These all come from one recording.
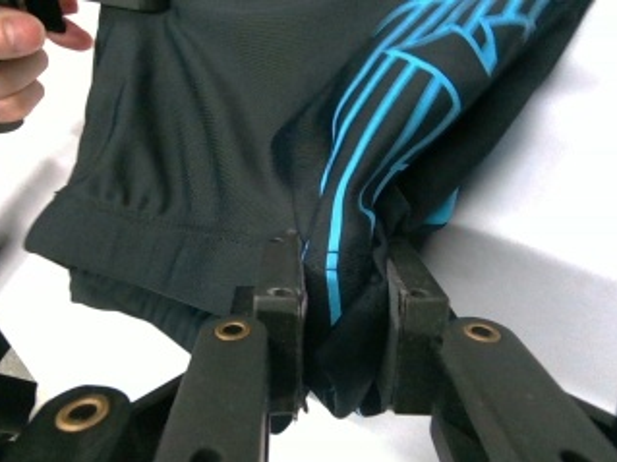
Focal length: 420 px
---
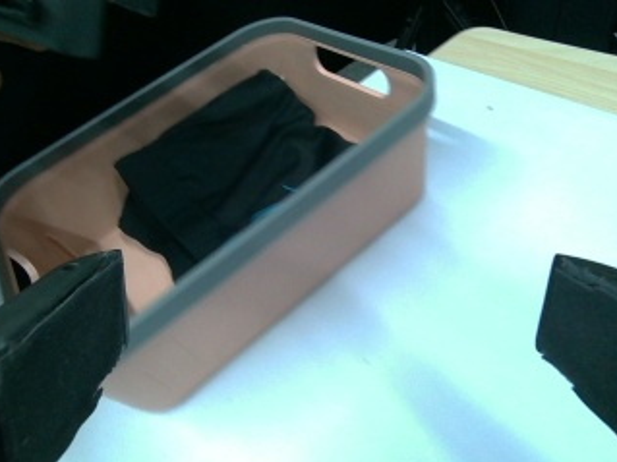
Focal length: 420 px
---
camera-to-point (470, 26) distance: 1264 millimeters
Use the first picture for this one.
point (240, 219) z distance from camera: 157 millimeters
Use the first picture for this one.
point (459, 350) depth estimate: 63 millimeters
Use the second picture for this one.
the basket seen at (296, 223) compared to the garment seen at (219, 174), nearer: the basket
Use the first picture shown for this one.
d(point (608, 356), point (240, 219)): 117 millimeters
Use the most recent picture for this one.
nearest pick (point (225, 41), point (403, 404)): point (403, 404)
